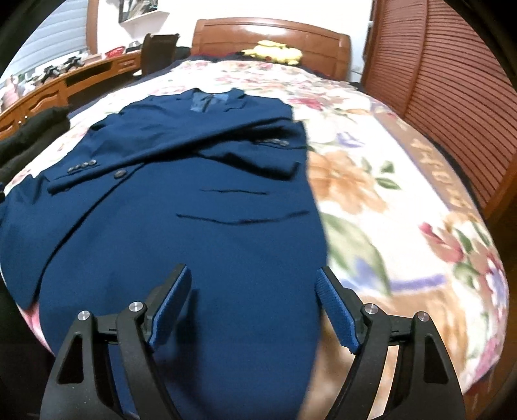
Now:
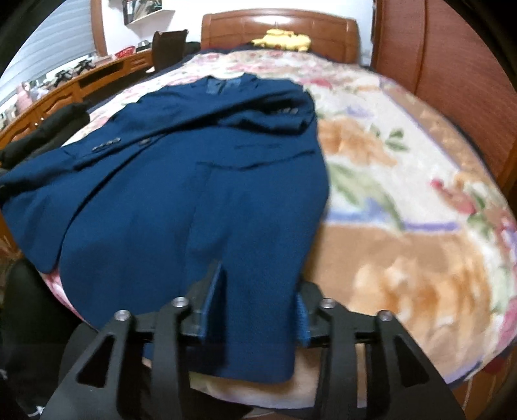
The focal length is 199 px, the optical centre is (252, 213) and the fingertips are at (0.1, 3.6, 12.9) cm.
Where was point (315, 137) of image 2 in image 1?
[305, 178]
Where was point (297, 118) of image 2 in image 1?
[289, 157]
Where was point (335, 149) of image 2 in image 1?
[325, 192]
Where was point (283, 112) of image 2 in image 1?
[273, 145]
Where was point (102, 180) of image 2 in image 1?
[75, 220]
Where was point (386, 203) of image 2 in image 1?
[375, 262]
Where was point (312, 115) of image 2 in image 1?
[304, 151]
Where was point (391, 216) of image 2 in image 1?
[380, 279]
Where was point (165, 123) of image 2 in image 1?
[145, 149]
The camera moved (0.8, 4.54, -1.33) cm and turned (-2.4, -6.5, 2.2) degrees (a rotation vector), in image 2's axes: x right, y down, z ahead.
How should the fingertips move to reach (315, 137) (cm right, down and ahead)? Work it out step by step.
In image 1: (305, 178)
Lens distortion: too large to triangulate
Depth ≈ 22.6 cm
Right of the camera ≈ 7.7 cm
Down from the camera ≈ -9.5 cm
From the fingertips = (right, down, depth) - fingertips = (7.7, -9.5, 22.6) - (0.1, 3.6, 12.9) = (7.6, -13.1, 9.7) cm
Is that point where the fingertips would close? no
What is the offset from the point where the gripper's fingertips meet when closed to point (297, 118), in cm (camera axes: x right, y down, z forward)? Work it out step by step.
In image 1: (289, 157)
Lens distortion: too large to triangulate
Depth ≈ 26.3 cm
Right of the camera ≈ 6.6 cm
Down from the camera ≈ -14.0 cm
From the fingertips = (right, down, depth) - fingertips = (6.6, -14.0, 26.3) - (0.1, 3.6, 12.9) = (6.5, -17.6, 13.4) cm
Is that point where the fingertips would close? no
